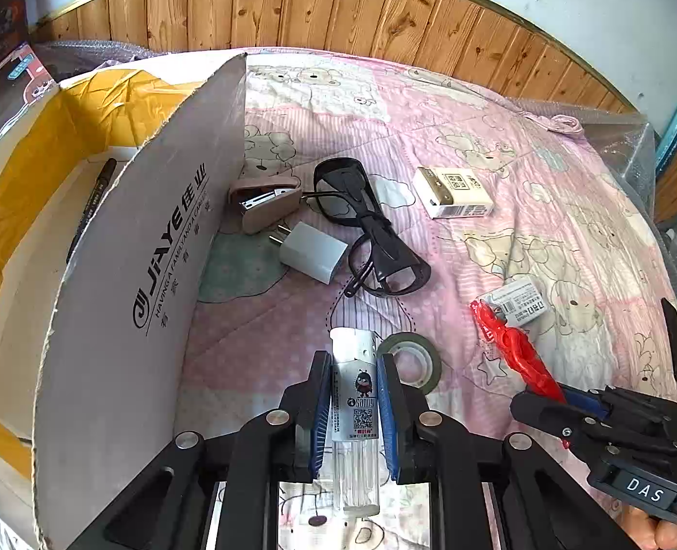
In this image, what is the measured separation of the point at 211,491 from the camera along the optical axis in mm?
60

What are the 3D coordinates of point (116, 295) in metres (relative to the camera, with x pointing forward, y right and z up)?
(0.092, -0.086, -0.007)

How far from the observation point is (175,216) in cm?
13.9

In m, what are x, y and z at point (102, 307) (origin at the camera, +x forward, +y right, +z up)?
(0.082, -0.086, -0.011)

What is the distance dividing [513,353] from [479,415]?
7.6 cm

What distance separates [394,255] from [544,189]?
335 millimetres

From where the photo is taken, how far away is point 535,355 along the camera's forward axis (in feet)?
0.45

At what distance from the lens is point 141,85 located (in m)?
0.18

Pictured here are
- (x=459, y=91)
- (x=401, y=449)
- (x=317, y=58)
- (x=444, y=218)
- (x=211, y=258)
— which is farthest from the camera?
(x=459, y=91)

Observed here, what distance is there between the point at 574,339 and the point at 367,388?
0.854 feet

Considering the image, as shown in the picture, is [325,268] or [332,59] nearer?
[325,268]

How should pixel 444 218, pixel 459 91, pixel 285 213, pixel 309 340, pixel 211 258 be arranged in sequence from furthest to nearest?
pixel 459 91, pixel 444 218, pixel 285 213, pixel 211 258, pixel 309 340

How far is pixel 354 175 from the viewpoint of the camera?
10.09 inches

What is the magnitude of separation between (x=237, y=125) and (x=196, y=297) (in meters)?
0.14

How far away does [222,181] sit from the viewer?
0.684ft

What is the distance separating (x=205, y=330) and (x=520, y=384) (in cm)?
24.3

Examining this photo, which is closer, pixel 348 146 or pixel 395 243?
pixel 395 243

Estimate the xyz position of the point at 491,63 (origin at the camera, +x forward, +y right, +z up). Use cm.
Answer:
(46.1, 32.2, 46.5)

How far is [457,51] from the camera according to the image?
0.45m

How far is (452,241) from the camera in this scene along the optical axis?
0.27 metres

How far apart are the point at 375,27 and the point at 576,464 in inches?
27.77

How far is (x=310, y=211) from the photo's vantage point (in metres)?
0.26
